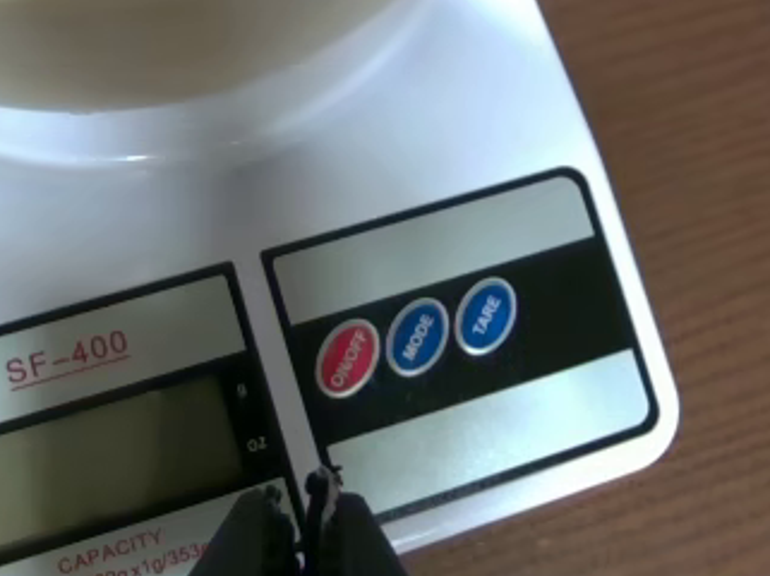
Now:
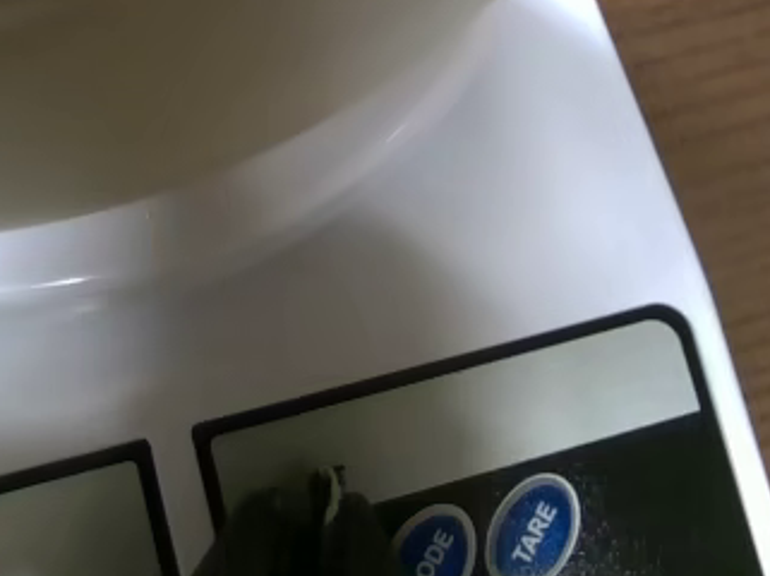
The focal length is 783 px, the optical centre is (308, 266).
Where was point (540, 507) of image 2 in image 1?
[490, 299]
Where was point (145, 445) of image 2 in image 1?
[230, 264]
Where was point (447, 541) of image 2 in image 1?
[429, 321]
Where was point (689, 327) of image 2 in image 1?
[586, 181]
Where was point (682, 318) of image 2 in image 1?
[581, 175]
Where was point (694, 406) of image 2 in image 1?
[590, 233]
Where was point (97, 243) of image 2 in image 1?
[192, 136]
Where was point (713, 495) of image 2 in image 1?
[604, 292]
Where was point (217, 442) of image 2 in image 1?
[276, 261]
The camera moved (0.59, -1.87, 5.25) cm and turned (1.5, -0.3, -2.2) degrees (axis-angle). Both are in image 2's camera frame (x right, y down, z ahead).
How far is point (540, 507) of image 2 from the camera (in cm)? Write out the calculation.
Same point in image 1: (490, 299)
Lens distortion: small
Without the rotation = (490, 299) rotated by (-1.5, 0.3, 2.2) degrees = (493, 327)
Parallax in y = 327 - 507 = -180 px
Pixels from centre = 327 - 266 = 61 px
Depth = (focal length * move down - pixels from centre * move ahead) / parallax = (783 * (-1.87) - 61 * 5.25) / (-180) = (-1464.21 - 320.25) / (-180) = -1784.46 / (-180) = 9.9 cm
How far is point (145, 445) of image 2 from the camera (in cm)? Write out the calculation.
Same point in image 1: (230, 264)
Lens distortion: small
Without the rotation = (230, 264) rotated by (-1.5, 0.3, 2.2) degrees = (234, 282)
Parallax in y = 282 - 445 = -163 px
Pixels from centre = 282 - 266 = 16 px
Depth = (focal length * move down - pixels from centre * move ahead) / parallax = (783 * (-1.87) - 16 * 5.25) / (-163) = (-1464.21 - 84) / (-163) = -1548.21 / (-163) = 9.5 cm
